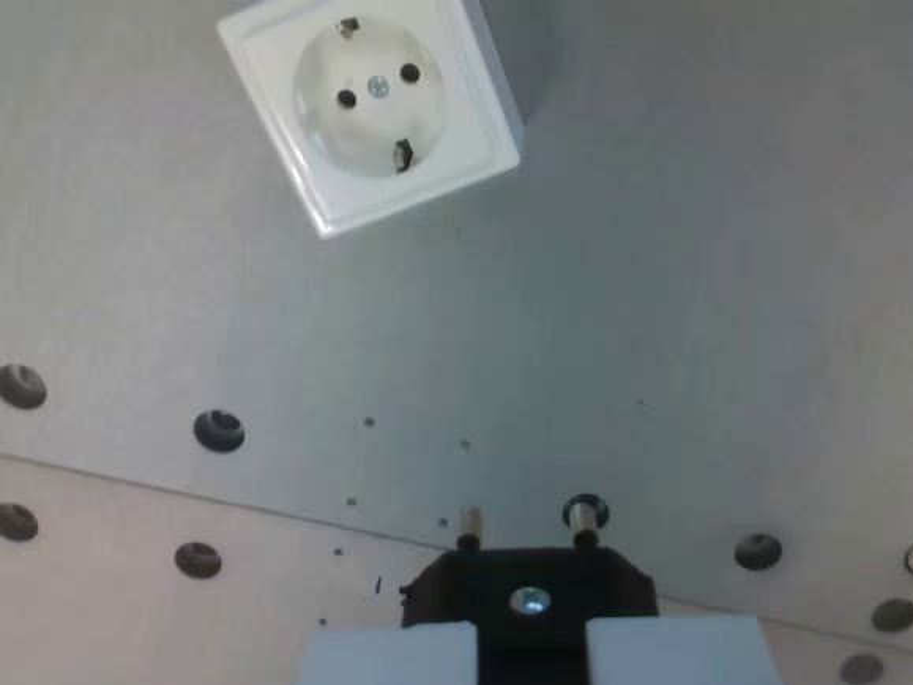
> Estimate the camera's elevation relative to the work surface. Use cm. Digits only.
30.2
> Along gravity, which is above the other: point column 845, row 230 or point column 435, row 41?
point column 435, row 41
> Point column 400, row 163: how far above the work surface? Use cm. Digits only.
5.0
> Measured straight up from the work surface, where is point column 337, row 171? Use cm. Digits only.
5.2
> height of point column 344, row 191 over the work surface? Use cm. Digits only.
5.2
